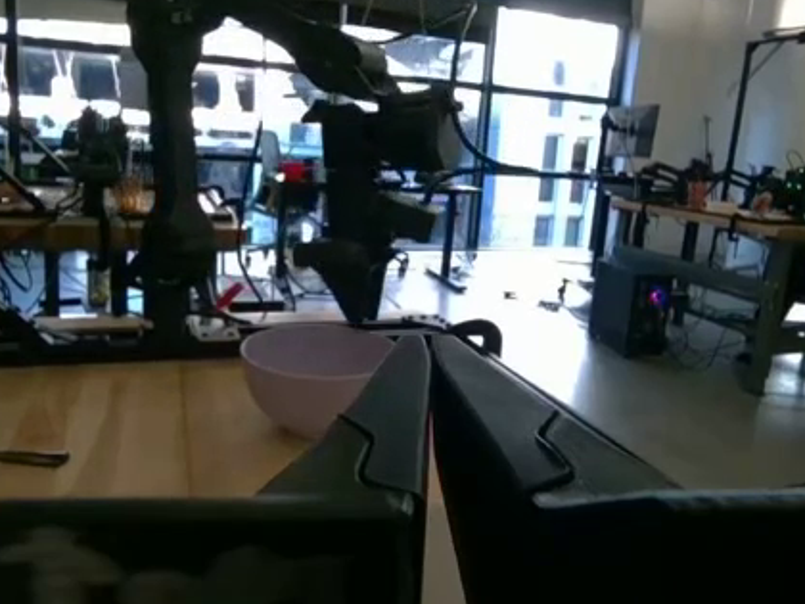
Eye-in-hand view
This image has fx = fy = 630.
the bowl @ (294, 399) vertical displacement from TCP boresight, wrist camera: 239 millimeters down
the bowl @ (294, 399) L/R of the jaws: left
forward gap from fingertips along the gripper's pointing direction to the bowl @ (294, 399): 359 millimeters
